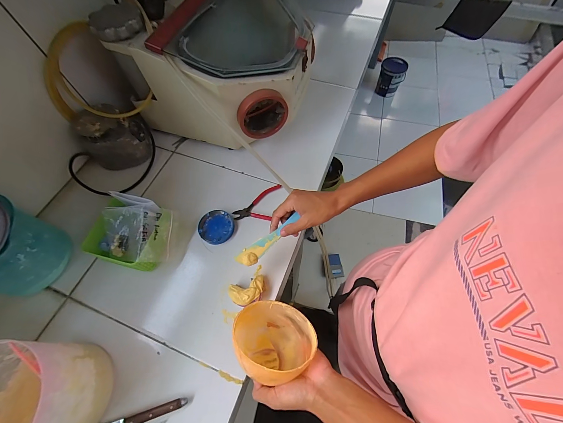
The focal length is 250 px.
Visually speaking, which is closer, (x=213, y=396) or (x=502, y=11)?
(x=213, y=396)

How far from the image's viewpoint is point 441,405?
0.255 m

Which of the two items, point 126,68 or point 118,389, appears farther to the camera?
point 126,68

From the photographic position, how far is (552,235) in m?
0.171

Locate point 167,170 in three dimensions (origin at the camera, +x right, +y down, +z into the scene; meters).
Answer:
(-0.302, -0.107, 0.656)

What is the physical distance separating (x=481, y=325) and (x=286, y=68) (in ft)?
1.735

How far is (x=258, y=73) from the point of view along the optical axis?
1.659 ft

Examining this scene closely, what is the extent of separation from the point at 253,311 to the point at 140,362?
242 mm

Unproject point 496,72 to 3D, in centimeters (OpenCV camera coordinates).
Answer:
(165.3, -106.5, 190.9)

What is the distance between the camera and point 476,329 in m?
0.219

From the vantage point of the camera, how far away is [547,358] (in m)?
0.162

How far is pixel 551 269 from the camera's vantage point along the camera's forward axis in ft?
0.551

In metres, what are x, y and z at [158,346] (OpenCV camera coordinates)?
(-0.230, 0.252, 0.464)

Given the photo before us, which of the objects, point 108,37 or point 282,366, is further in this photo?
point 108,37

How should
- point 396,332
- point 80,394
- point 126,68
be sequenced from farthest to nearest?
1. point 126,68
2. point 80,394
3. point 396,332

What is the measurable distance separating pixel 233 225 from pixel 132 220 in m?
0.200

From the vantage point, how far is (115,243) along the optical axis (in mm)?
508

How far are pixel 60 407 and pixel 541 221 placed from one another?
0.566 meters

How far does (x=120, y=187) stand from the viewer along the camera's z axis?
0.644 m

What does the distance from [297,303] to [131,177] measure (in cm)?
93.7

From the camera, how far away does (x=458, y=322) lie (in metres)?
0.238

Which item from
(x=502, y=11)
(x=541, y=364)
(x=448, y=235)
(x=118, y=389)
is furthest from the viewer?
(x=502, y=11)

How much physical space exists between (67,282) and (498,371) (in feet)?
2.302
